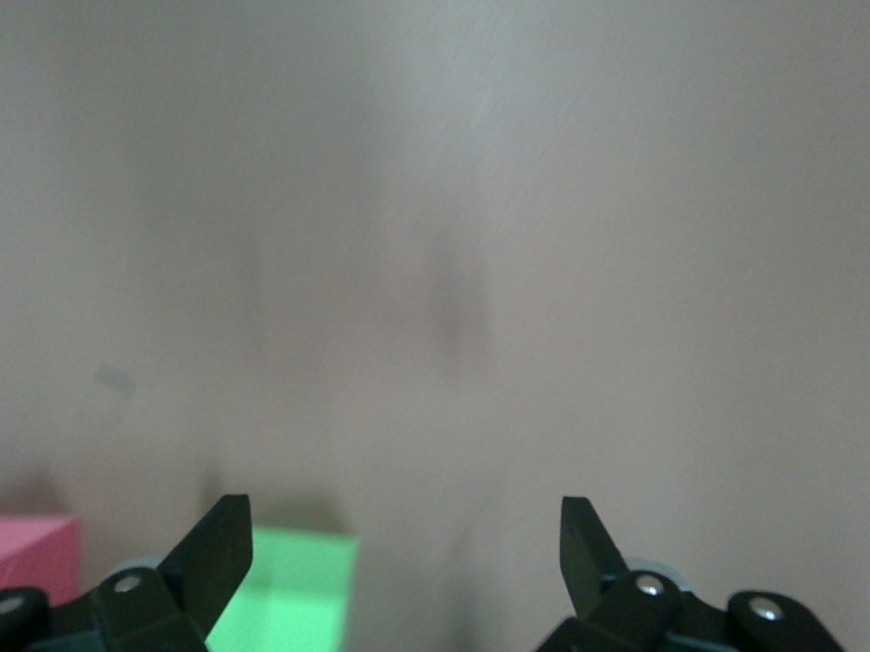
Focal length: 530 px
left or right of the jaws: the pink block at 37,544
Left.
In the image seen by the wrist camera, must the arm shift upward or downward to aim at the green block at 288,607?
Down.
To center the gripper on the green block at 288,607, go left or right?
Left.
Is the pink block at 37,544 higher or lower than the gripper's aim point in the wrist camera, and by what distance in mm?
Down: 35 mm.
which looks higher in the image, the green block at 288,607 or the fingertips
The fingertips.
